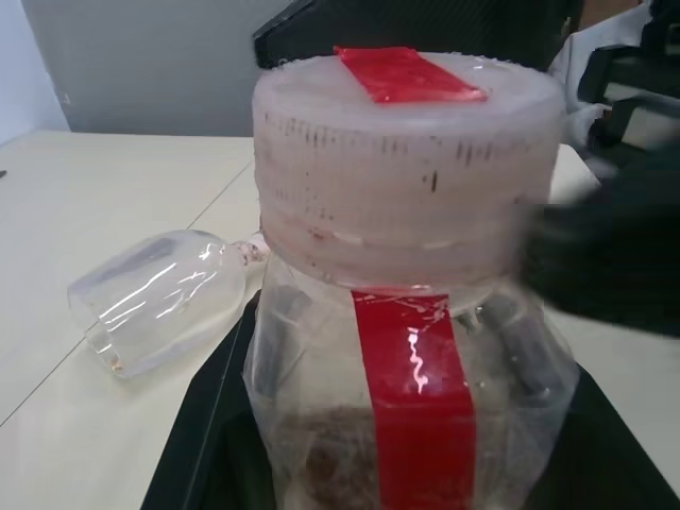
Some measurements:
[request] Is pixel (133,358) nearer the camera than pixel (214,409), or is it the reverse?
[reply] pixel (214,409)
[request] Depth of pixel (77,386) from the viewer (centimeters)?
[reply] 24.1 centimeters
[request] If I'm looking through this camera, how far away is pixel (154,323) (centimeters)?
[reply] 22.7 centimeters
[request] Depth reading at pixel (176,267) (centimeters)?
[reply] 23.9 centimeters
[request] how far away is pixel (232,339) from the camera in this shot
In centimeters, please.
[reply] 7.0 centimeters
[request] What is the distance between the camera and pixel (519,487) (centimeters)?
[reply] 6.3 centimeters
